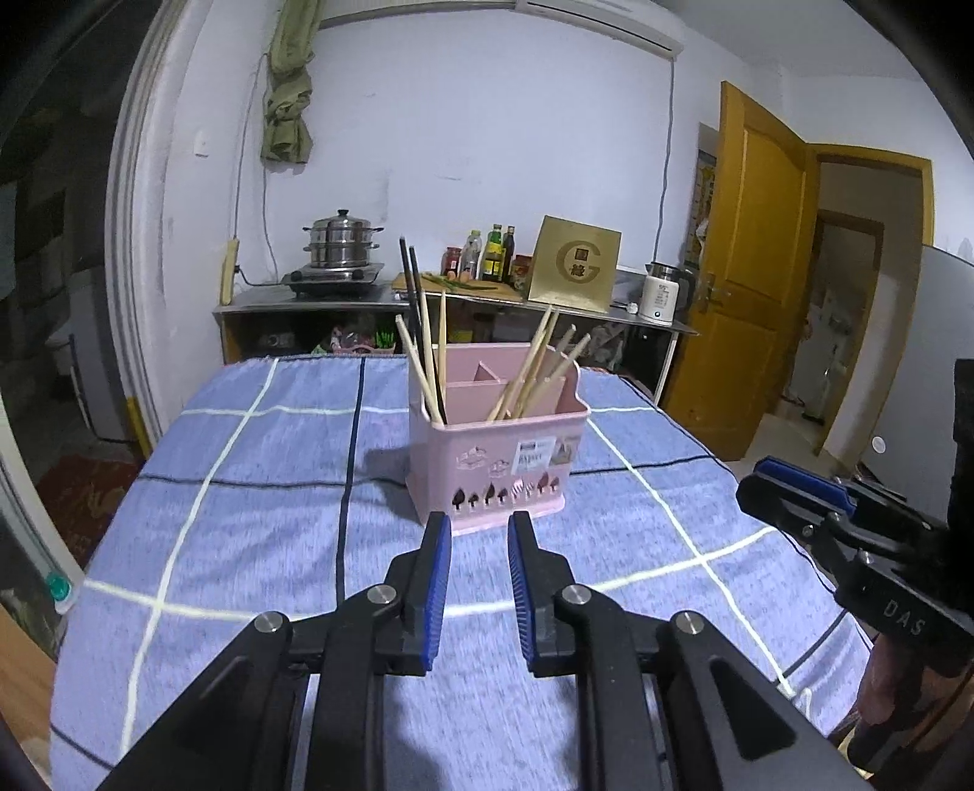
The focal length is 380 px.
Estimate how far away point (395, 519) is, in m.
0.322
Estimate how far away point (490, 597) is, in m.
0.266
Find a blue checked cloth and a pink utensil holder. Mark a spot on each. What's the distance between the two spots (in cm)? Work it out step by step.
Blue checked cloth: at (272, 498), depth ~ 31.6 cm
Pink utensil holder: at (475, 471), depth ~ 29.9 cm
Offset in the image plane ~ 20.0 cm
Depth offset = 31.6 - 29.9 = 1.7 cm
Total distance = sqrt(offset in the image plane**2 + depth offset**2) = sqrt(20.0**2 + 1.7**2) = 20.1 cm
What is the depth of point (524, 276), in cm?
150.2
